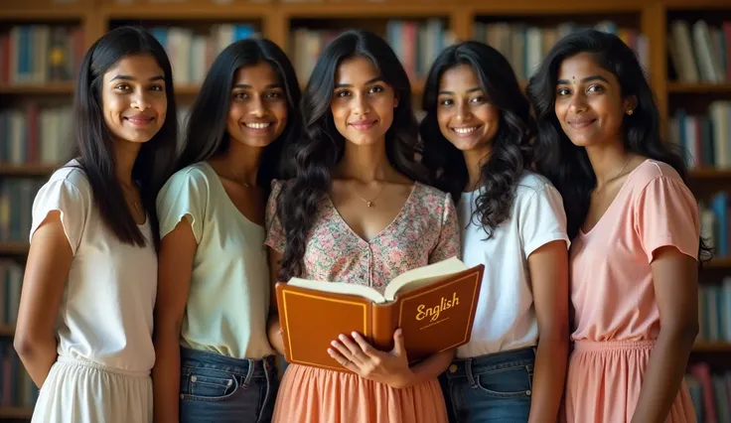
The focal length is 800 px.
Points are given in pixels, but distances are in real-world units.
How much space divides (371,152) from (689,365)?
8.11 ft

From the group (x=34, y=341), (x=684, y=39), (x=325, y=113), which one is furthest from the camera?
(x=684, y=39)

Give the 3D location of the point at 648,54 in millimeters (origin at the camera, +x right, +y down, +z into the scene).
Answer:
(1362, -759, 3836)

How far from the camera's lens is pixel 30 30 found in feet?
13.0

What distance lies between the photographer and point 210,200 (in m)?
2.08

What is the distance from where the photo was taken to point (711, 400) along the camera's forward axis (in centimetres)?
378

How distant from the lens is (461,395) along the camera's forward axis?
209cm

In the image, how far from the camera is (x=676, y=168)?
82.3 inches

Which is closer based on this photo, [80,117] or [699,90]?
[80,117]

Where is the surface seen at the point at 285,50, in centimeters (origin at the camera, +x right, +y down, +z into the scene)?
(-39, -78, 385)

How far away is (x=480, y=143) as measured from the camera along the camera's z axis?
2.22 metres

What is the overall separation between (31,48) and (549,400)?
3.16m

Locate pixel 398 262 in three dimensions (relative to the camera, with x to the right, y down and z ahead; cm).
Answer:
(8, 13, 202)

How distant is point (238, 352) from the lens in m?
2.05

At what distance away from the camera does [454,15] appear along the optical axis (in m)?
3.84

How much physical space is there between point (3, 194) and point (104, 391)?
2451 mm

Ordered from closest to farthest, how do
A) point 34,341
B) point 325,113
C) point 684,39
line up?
point 34,341, point 325,113, point 684,39

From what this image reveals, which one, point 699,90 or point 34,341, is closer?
point 34,341

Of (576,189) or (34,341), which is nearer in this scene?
(34,341)

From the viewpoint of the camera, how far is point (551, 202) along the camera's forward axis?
2086mm

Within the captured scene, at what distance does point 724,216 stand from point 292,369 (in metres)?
2.65

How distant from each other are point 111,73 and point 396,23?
219 centimetres

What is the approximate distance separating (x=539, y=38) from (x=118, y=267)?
266 centimetres
